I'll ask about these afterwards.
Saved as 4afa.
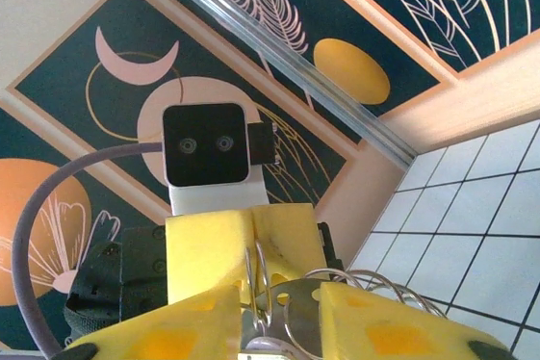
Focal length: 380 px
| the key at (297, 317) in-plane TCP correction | 0.6 centimetres to the right / 1.9 centimetres down |
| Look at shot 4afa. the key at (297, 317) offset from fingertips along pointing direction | 1.2 centimetres |
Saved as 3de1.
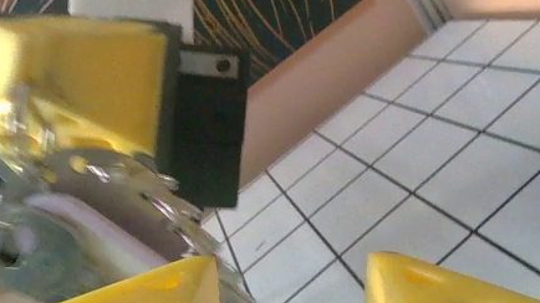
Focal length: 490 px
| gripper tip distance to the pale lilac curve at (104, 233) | 4.4 centimetres |
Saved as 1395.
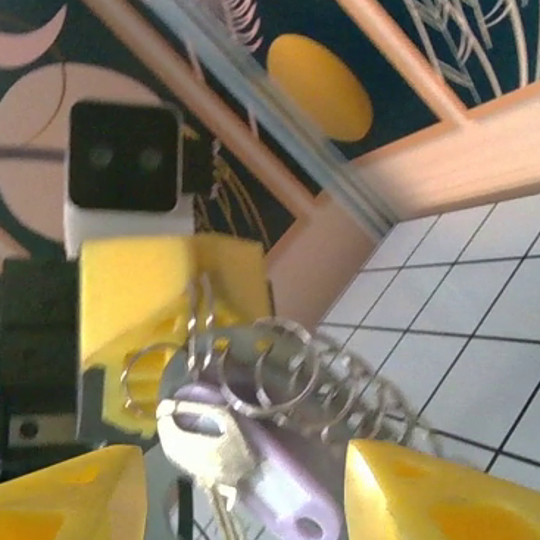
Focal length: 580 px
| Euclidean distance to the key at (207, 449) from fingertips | 4.0 centimetres |
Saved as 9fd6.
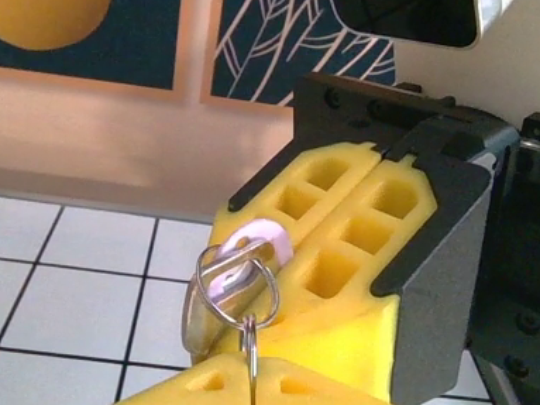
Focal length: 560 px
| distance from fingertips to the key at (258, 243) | 3.4 centimetres |
